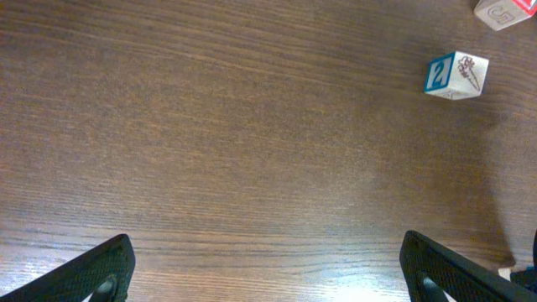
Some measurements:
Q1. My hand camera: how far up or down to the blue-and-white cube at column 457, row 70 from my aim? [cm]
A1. 3.5 cm up

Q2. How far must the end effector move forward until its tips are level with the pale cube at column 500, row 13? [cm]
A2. 19.0 cm

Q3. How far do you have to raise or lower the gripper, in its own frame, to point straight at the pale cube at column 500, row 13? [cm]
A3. 7.7 cm up

